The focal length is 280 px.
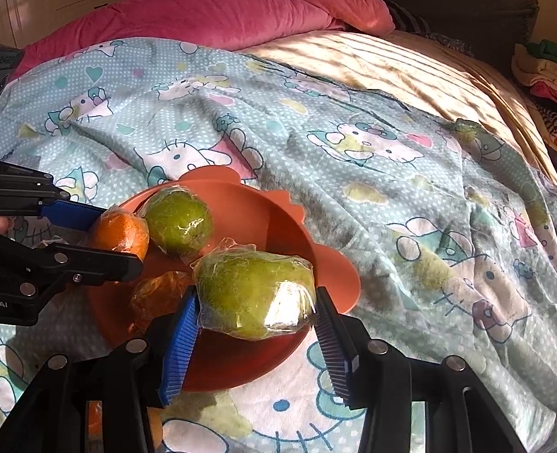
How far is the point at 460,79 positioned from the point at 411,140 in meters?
0.55

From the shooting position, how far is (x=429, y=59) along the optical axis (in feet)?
2.18

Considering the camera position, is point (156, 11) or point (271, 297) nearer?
point (271, 297)

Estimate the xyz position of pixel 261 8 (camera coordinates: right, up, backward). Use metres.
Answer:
(-0.027, 0.508, -0.498)

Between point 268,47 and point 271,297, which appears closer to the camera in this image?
point 271,297

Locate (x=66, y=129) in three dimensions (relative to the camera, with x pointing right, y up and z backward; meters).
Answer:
(-0.269, 0.125, -0.262)

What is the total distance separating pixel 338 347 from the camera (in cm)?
8.1

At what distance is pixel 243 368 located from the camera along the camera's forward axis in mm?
112

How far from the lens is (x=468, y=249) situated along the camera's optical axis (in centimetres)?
17.6

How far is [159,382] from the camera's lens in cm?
6.3

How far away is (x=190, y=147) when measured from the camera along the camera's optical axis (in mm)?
231

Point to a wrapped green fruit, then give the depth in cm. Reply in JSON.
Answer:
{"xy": [254, 293], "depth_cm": 9.7}

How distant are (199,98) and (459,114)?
434 mm

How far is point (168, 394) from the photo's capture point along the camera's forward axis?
6.4cm

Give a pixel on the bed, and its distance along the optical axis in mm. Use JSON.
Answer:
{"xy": [395, 197], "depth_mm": 216}

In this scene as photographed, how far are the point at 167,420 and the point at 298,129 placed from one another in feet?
0.89

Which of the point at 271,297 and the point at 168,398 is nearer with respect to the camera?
the point at 168,398

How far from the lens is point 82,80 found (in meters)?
0.28

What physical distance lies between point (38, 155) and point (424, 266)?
41.2cm
